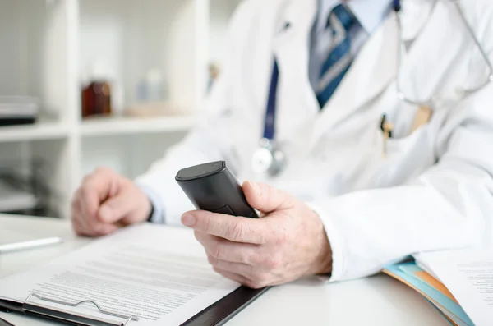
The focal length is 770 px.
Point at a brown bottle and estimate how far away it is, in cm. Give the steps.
Location: (96, 95)
Endpoints: (94, 115), (99, 64)
Apparent size = sqrt((99 - 94)^2 + (115 - 64)^2) = 51 px
True size: about 11.7 cm
Distance = focal length * true size / apparent size = 770 * 11.7 / 51 = 176.6 cm
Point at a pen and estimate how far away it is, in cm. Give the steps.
Location: (386, 133)
Endpoints: (385, 116), (385, 157)
Apparent size = 157 - 116 = 41 px
True size: about 5.5 cm
Distance = focal length * true size / apparent size = 770 * 5.5 / 41 = 103.3 cm
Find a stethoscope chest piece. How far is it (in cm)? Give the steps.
Location: (269, 158)
Endpoints: (268, 175), (269, 140)
Apparent size = sqrt((269 - 268)^2 + (175 - 140)^2) = 35 px
True size: about 5.7 cm
Distance = focal length * true size / apparent size = 770 * 5.7 / 35 = 125.4 cm
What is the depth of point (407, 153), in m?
1.03
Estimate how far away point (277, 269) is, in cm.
81.9
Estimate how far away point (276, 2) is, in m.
1.34
